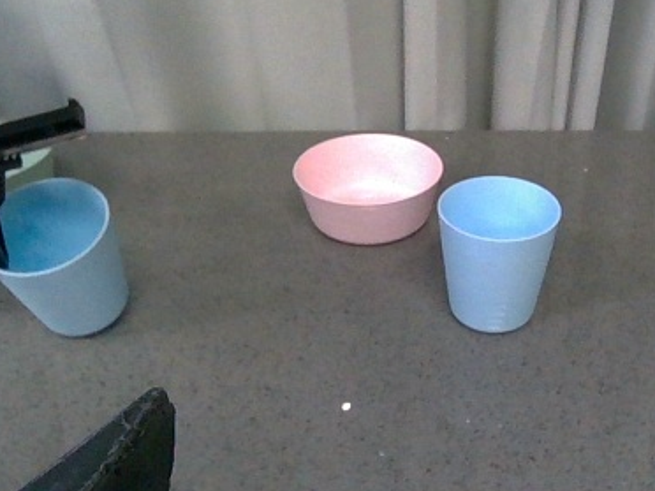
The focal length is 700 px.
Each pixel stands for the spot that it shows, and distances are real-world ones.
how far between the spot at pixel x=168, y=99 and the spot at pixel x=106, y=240 Straight line: 34.5 cm.
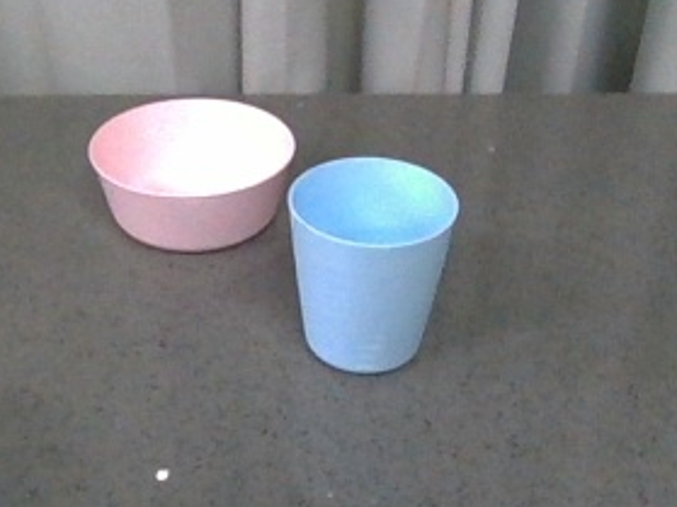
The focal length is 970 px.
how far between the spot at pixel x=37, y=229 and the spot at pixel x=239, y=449 Straight line: 22.4 cm.
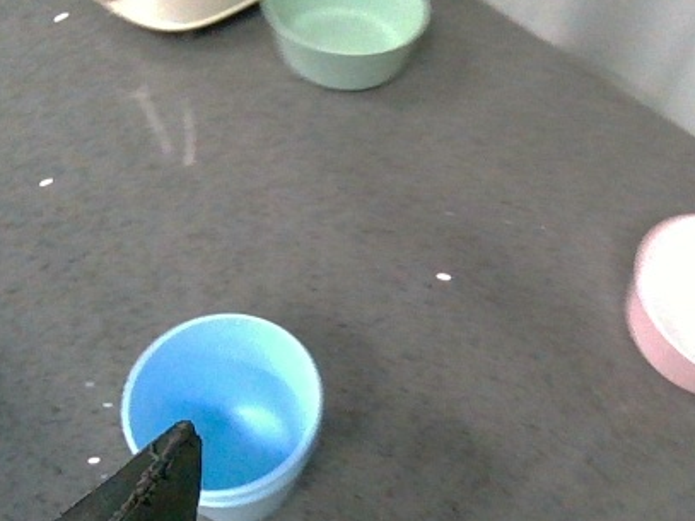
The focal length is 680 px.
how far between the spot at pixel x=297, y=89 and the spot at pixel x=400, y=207 Straight line: 13.2 cm.
